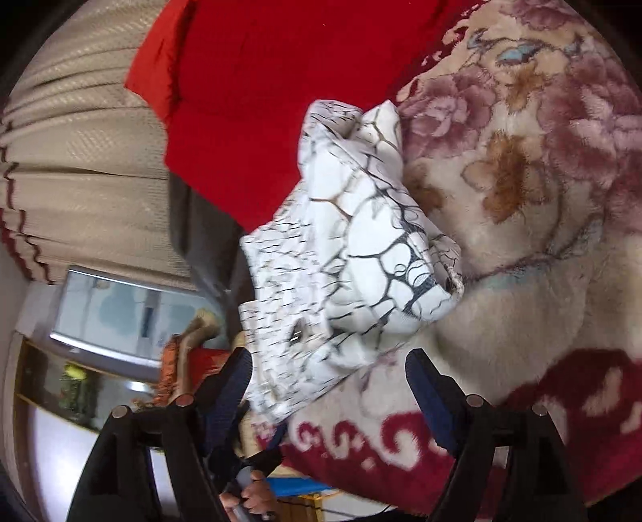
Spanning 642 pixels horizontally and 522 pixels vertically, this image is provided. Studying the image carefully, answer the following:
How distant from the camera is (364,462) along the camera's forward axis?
0.192 m

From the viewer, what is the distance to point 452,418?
0.064 m

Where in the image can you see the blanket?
(522, 201)

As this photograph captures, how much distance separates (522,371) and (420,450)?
9.0 centimetres

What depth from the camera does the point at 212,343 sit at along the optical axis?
1050mm

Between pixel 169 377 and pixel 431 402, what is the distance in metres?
1.059

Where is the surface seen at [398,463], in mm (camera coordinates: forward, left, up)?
(152, -59, -143)

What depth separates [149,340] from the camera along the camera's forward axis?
1.154 meters

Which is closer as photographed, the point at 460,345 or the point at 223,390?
the point at 223,390

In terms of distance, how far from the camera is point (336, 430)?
9.68 inches

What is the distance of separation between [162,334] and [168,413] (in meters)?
1.469

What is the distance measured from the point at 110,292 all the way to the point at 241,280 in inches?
42.24

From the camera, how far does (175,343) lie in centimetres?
91.9

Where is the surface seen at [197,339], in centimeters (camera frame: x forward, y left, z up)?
(97.8, 55.5, -24.8)

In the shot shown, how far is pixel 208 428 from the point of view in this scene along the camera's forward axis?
2.55 inches

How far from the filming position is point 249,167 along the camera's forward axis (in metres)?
0.506

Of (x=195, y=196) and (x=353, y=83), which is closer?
(x=353, y=83)

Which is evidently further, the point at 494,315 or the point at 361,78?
the point at 361,78
